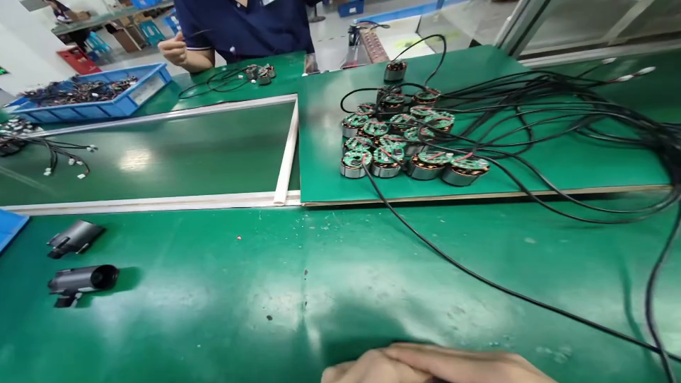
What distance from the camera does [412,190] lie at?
332 mm

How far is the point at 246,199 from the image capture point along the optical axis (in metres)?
0.38

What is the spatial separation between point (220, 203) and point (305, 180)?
0.17 meters

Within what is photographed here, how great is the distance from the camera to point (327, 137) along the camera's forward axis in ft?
1.45

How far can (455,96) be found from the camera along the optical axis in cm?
47.0

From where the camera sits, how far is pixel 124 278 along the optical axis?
274 mm

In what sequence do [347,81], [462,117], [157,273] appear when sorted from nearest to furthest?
[157,273] → [462,117] → [347,81]

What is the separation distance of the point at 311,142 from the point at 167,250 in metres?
0.37

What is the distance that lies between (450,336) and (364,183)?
0.793ft

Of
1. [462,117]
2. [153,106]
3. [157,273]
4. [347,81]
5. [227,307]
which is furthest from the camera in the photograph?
[153,106]

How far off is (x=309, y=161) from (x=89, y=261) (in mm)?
460

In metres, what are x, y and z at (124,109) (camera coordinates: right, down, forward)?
(-0.724, -0.376, 0.606)

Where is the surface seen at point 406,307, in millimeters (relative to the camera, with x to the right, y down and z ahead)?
(72, 176, 272)

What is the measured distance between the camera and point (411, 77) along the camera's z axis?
0.54 m

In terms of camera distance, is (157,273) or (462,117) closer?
(157,273)

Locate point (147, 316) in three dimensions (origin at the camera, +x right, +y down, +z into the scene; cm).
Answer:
(-26.0, 22.9, 23.6)

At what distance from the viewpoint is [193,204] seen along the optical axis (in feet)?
1.21

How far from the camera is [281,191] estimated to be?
37.0 cm

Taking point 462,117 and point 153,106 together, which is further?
point 153,106

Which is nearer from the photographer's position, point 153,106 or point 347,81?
point 347,81

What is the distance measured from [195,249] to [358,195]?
282 mm

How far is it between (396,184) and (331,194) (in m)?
0.09

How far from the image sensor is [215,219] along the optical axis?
13.70 inches
